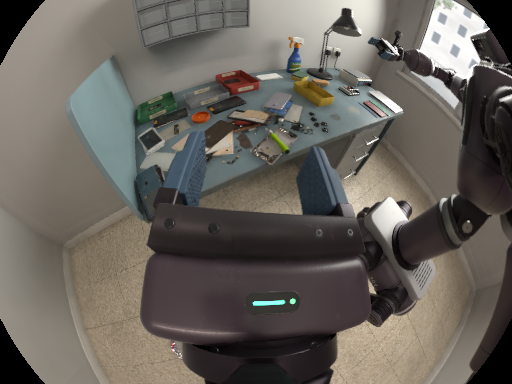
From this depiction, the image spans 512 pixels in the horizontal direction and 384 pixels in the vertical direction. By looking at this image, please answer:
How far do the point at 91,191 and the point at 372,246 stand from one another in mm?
1494

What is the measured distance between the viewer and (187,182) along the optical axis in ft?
0.267

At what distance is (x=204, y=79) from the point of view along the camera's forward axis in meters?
0.694

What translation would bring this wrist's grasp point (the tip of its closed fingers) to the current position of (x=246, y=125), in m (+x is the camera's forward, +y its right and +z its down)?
(0.389, -0.030, -0.184)

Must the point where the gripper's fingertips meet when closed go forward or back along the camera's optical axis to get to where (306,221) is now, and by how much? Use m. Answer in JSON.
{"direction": "back", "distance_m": 0.057}

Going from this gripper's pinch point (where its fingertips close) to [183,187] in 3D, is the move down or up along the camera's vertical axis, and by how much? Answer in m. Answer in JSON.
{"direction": "down", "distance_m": 0.025}

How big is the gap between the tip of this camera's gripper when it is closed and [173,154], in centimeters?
41.0

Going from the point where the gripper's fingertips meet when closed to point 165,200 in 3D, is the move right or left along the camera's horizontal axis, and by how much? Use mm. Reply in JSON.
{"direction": "left", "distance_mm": 41}

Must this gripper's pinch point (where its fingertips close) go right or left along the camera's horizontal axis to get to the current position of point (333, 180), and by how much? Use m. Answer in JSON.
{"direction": "right", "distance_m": 0.048}

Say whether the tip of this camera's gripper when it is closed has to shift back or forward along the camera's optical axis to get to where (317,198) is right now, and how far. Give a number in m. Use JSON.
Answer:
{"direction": "back", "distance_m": 0.022}

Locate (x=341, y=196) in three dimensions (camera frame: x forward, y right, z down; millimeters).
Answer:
(93, 50, 3)

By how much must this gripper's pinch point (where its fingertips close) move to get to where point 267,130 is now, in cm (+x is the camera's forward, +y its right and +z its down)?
(35.7, 3.4, -15.5)

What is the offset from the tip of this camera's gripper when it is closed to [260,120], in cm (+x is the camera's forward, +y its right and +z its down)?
(38.8, 1.4, -20.1)

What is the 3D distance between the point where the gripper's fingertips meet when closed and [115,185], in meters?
0.325

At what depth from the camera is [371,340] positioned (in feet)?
2.170

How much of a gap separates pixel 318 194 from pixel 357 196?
4.530ft

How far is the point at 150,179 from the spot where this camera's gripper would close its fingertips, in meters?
0.357

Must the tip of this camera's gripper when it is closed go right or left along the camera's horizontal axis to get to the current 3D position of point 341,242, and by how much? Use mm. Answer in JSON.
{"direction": "right", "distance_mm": 38}

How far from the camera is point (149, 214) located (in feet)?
1.068

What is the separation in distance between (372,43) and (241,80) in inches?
24.70
